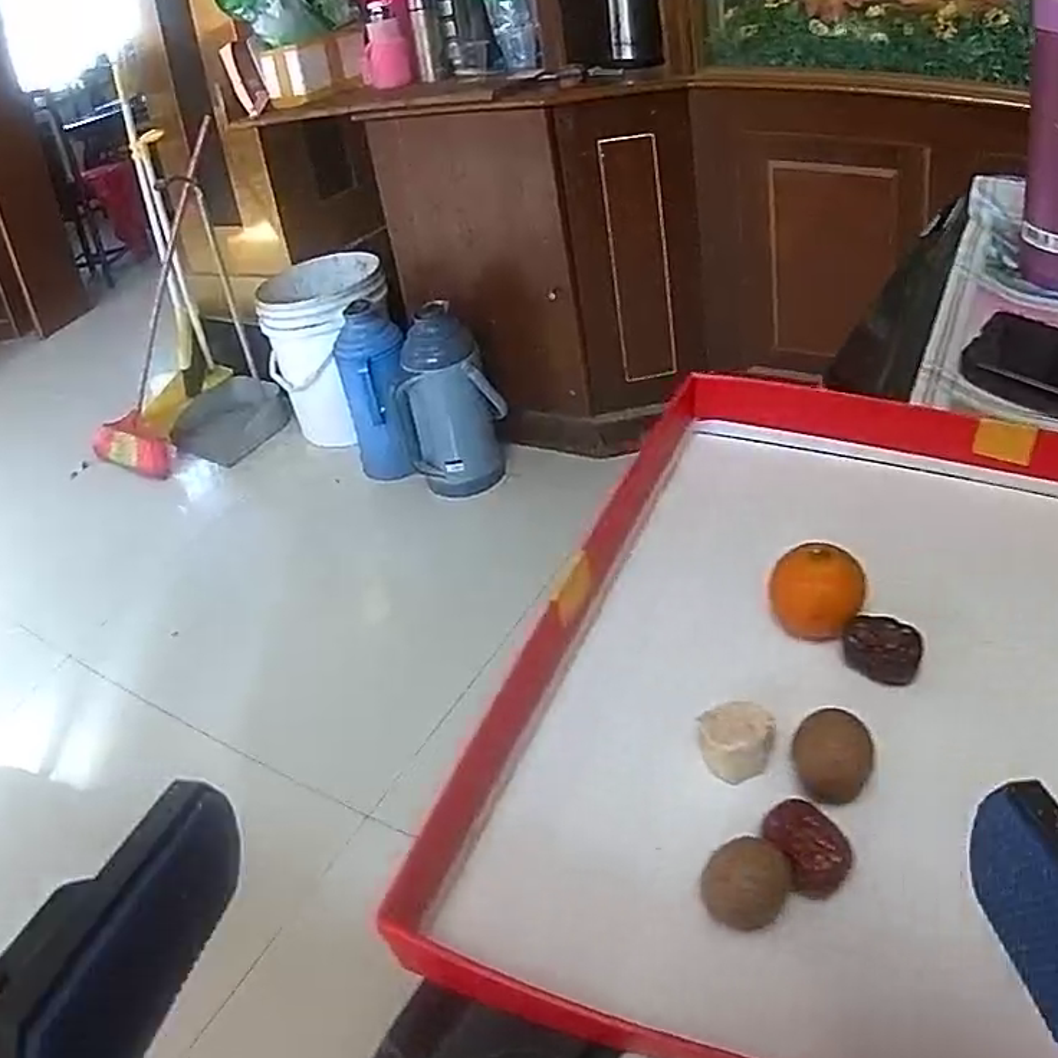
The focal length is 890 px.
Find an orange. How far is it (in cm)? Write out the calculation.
Pixel: (818, 582)
Edges: (768, 591), (866, 591)
Size in pixels = 866 - 768 = 98 px
True size ≈ 3.1 cm
Depth = focal length × true size / size in pixels = 890 × 3.1 / 98 = 28.2 cm
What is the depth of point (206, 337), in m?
2.128
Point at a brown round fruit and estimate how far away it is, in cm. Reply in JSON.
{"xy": [746, 881], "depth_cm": 19.7}
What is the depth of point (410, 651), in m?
1.397
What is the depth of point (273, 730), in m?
1.289
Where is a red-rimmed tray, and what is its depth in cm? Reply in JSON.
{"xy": [539, 894], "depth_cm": 21.7}
